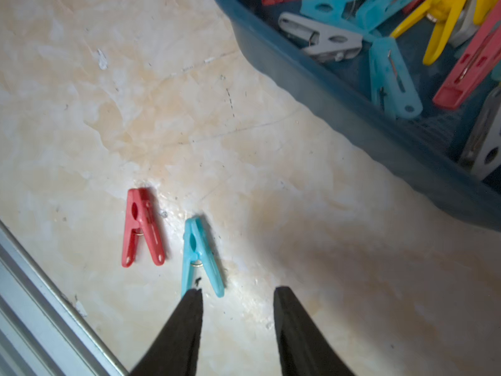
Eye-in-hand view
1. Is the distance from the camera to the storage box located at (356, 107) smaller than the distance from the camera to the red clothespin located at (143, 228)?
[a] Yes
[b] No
a
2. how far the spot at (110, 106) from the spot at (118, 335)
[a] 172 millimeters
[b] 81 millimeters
a
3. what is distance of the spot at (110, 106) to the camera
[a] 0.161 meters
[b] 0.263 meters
a
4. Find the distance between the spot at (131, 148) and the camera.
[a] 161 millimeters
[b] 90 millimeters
a
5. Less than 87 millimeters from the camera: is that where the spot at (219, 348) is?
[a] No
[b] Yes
a
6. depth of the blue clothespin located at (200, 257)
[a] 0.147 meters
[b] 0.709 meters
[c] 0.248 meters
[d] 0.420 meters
a
